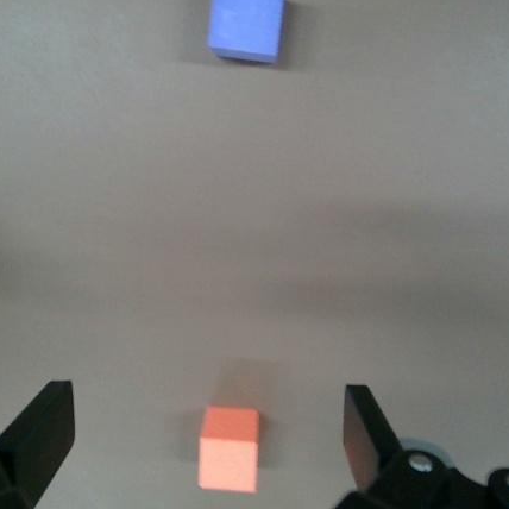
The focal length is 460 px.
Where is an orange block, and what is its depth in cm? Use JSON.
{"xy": [228, 465], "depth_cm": 49.6}
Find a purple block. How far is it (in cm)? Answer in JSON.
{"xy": [247, 17], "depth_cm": 38.8}
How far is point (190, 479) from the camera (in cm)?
57.0
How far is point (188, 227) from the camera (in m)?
0.494
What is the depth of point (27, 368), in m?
0.542
